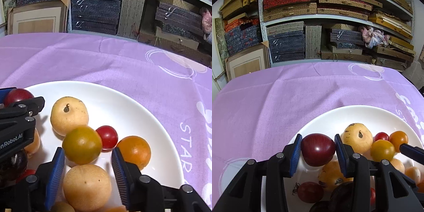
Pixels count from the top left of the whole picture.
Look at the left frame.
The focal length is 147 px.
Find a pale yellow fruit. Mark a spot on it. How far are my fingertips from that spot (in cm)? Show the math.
Where the fingertips would meet: pixel (88, 155), depth: about 12.9 cm
Pale yellow fruit: pixel (70, 115), depth: about 15.7 cm
Ahead = object depth - fingertip depth = 15.7 - 12.9 = 2.8 cm
Right of the fingertips: about -2.0 cm
Down from the fingertips: about -3.7 cm
Distance = sqrt(ahead^2 + right^2 + down^2) = sqrt(2.8^2 + (-2.0)^2 + (-3.7)^2) = 5.1 cm
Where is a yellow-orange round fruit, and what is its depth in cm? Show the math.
Location: (82, 144)
Opposite edges: (71, 130), (93, 161)
Size in the image = sqrt((93 - 71)^2 + (161 - 130)^2) = 38 px
True size: about 3.7 cm
Depth = focal length * true size / size in the image = 147 * 3.7 / 38 = 14.3 cm
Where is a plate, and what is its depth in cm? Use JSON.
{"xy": [113, 91], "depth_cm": 19.0}
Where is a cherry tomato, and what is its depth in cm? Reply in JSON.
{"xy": [107, 137], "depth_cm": 15.3}
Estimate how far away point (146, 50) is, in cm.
37.3
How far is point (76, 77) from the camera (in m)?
0.27
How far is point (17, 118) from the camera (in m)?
0.10
